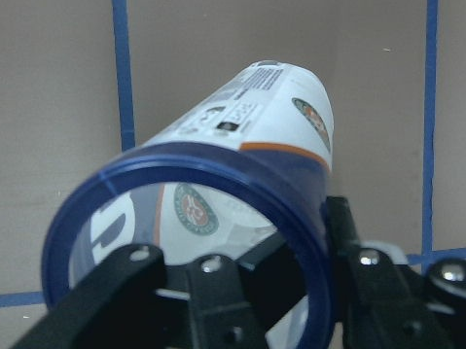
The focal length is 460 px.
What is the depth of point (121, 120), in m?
0.33
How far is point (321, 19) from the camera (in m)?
0.35
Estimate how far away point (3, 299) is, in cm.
33.1
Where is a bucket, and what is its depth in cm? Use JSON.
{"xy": [235, 173], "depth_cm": 12.9}
